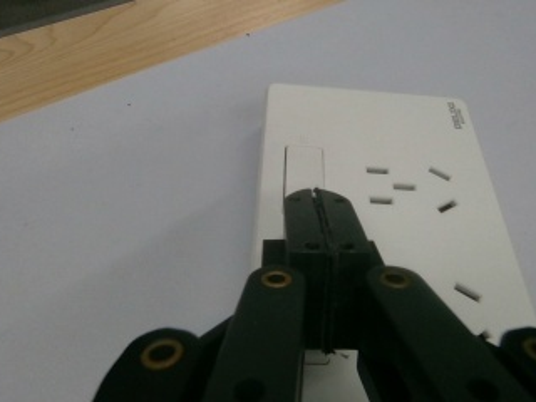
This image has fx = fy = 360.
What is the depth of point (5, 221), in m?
0.14
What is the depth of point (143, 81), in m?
0.18
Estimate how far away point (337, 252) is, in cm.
7.6
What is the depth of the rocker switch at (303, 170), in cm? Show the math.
True span ~ 1.5 cm
Endpoints: (283, 170), (324, 170)
Apparent span = 324 - 283 = 41 px
Distance from the camera = focal length * true span / apparent span = 360 * 1.5 / 41 = 13.2 cm
